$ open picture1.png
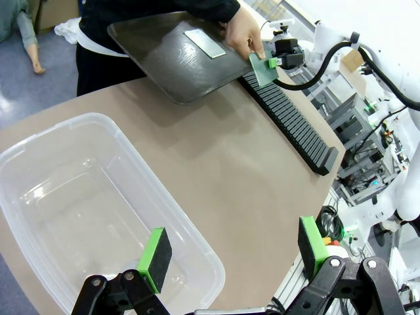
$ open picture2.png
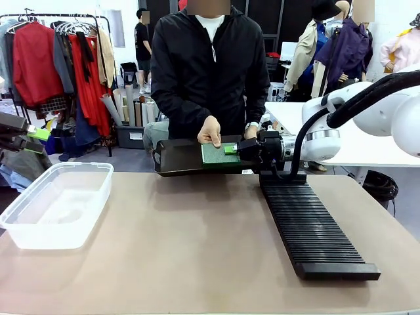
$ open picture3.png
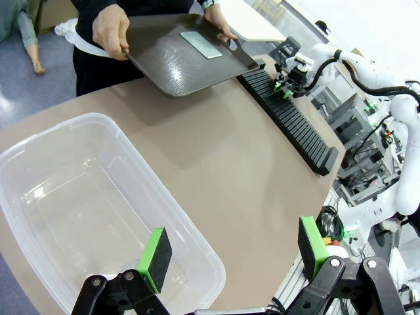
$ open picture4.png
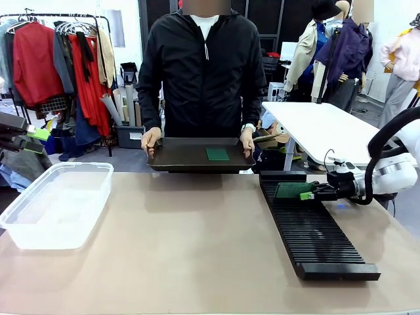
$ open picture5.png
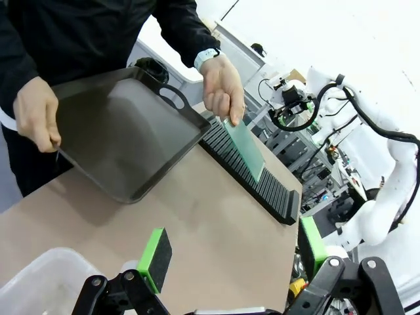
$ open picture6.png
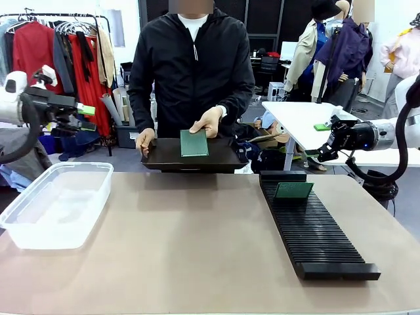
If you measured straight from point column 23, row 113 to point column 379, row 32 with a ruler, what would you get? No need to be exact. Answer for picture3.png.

4.36 m

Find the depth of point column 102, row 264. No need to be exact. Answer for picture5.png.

0.35 m

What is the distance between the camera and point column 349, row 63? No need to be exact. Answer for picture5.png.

3.18 m

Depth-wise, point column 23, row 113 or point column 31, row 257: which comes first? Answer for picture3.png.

point column 31, row 257

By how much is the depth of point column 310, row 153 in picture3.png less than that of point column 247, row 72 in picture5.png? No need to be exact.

2.99 m

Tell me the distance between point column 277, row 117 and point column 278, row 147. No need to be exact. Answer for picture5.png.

1.93 m

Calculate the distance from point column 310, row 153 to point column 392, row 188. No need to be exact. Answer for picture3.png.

0.42 m

